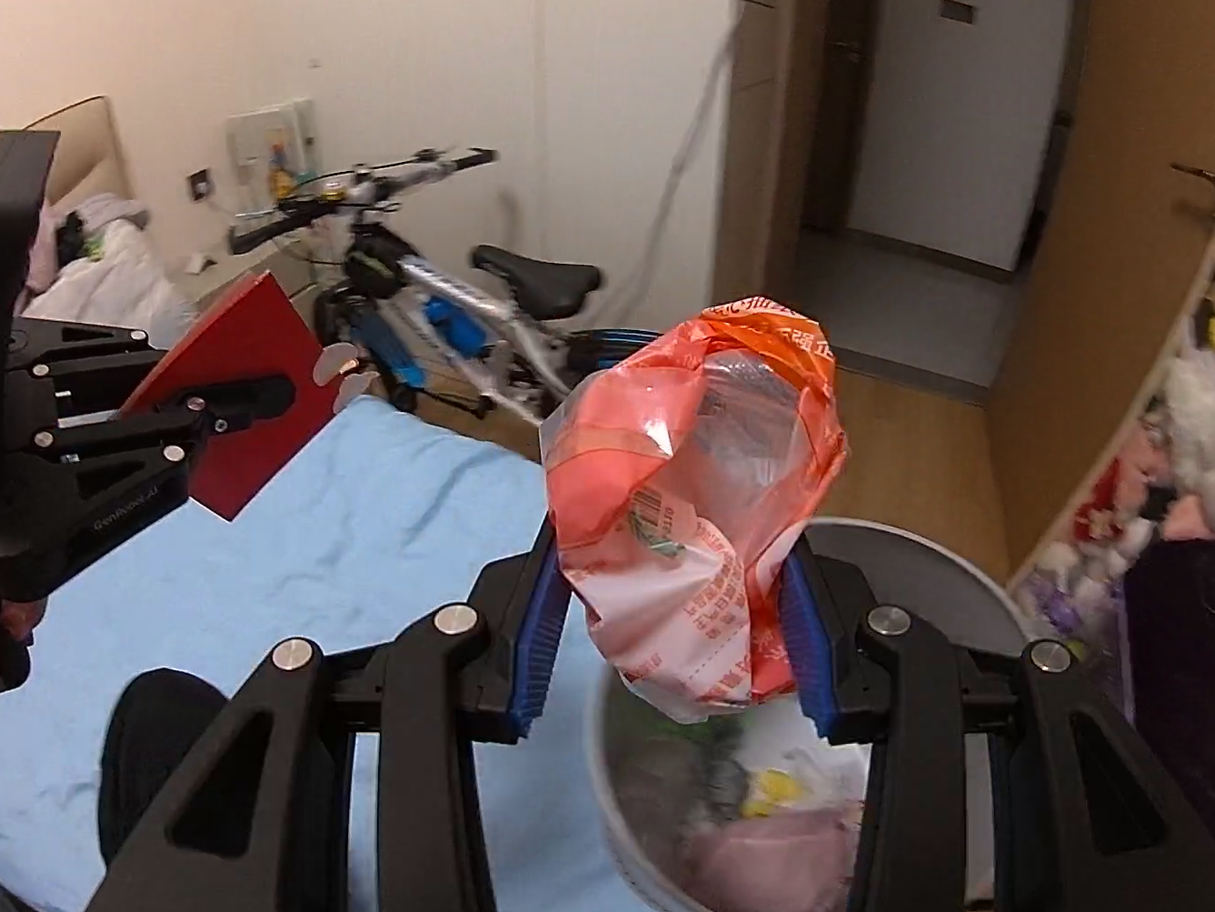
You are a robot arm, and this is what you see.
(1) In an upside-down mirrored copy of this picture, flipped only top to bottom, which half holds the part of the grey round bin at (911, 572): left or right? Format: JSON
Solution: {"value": "right"}
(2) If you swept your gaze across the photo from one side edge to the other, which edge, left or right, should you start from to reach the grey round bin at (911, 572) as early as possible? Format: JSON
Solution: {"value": "right"}
